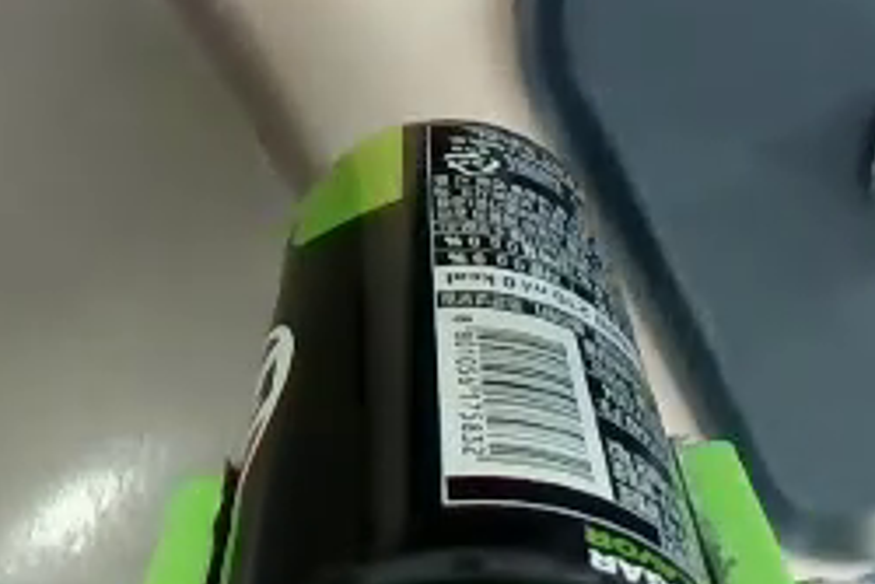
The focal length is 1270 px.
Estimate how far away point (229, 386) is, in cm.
35.0
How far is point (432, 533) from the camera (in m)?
0.11
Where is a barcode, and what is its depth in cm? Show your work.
Pixel: (512, 372)
Endpoints: (442, 403), (589, 403)
Apparent span = 589 − 442 = 147 px
Actual span ≈ 1.5 cm
Distance = focal length × actual span / apparent span = 1270 × 1.5 / 147 = 13.0 cm
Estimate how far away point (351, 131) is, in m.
0.33
